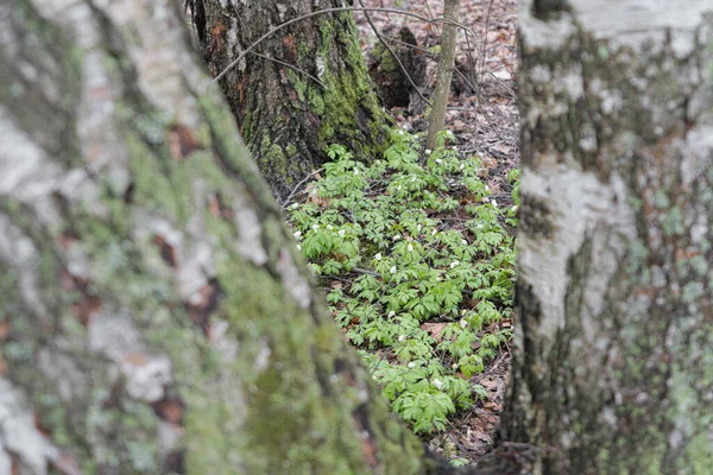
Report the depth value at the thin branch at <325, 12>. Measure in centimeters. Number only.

266.9

